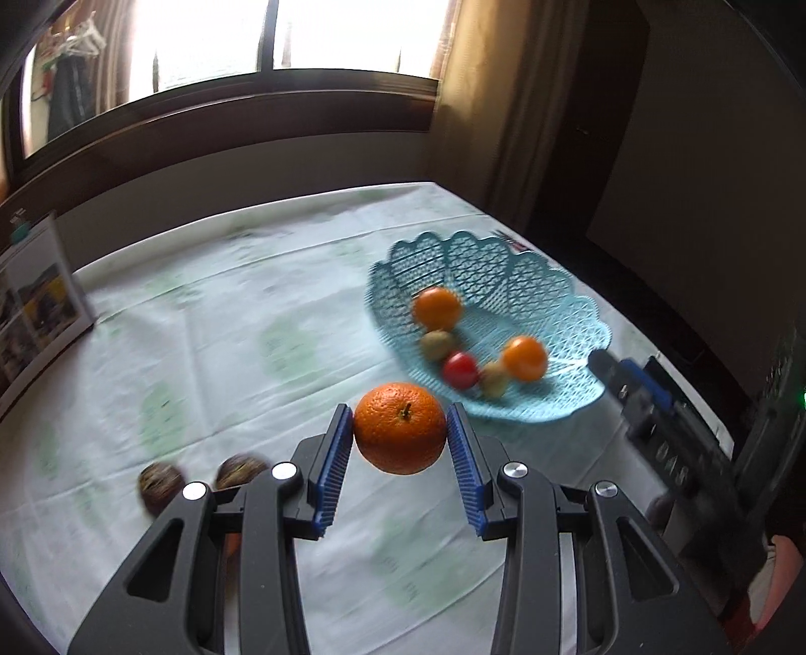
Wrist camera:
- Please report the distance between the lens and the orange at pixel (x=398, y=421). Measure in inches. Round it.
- 4 in
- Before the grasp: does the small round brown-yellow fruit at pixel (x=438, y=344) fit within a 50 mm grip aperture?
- yes
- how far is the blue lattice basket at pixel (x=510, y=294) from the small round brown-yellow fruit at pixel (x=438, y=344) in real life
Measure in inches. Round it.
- 5 in
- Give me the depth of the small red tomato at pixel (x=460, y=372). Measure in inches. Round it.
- 9 in
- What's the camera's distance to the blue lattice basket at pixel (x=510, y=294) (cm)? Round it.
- 31 cm
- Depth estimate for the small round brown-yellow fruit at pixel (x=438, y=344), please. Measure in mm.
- 238 mm
